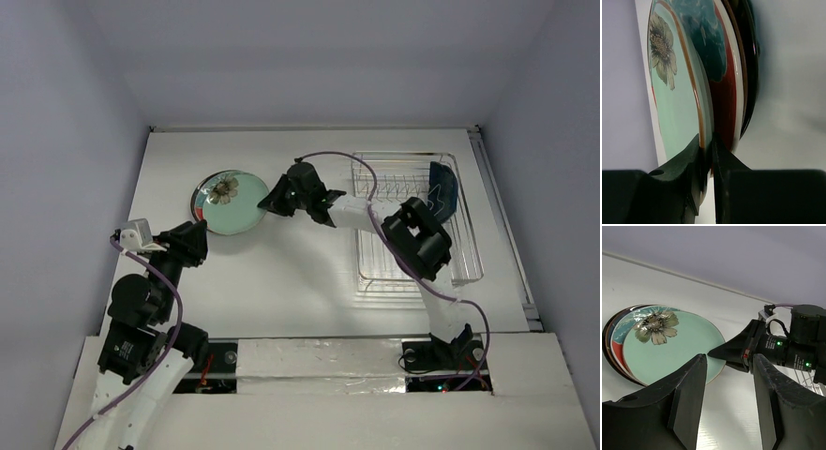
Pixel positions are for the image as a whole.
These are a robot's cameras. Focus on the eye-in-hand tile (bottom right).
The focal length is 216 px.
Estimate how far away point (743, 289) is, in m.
0.842
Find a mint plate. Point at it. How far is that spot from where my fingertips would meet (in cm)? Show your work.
Where the fingertips would meet: at (729, 357), depth ≈ 14.9 cm
Mint plate: at (671, 350), depth ≈ 45.0 cm
Forward = object depth - fingertip depth = 45.0 - 14.9 = 30.1 cm
Right of the fingertips ≈ -13.4 cm
Down from the fingertips ≈ 1.9 cm
Distance = √(forward² + right² + down²) = √(30.1² + (-13.4)² + 1.9²) = 33.0 cm
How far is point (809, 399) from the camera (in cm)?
7.1
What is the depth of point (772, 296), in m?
0.896
